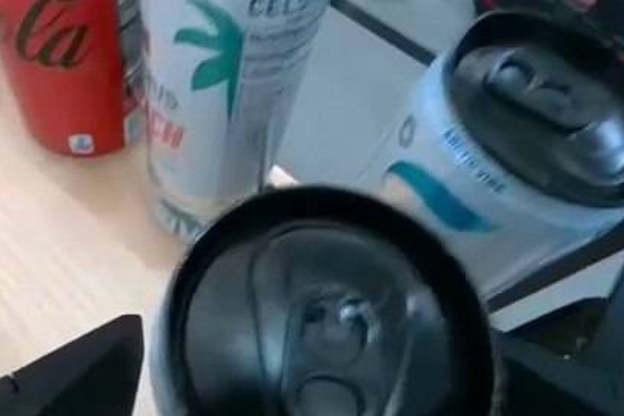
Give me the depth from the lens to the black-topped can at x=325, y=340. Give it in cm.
7.9
